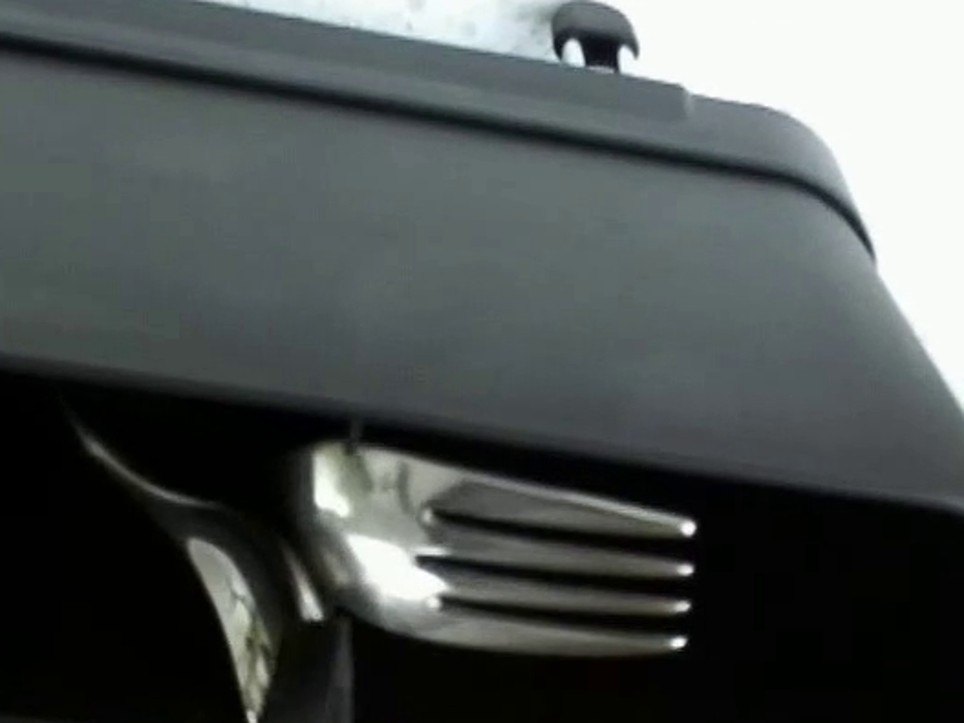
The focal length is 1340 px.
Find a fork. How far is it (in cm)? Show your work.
Position in the image: (463, 559)
Opposite edges: (294, 519), (691, 608)
Size in the image = √((691 - 294)² + (608 - 519)²) = 407 px
Physical size ≈ 5.1 cm
Depth = focal length · physical size / size in the image = 1340 · 5.1 / 407 = 16.8 cm
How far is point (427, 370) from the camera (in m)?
0.168
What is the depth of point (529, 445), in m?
0.160
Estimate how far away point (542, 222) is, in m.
0.213
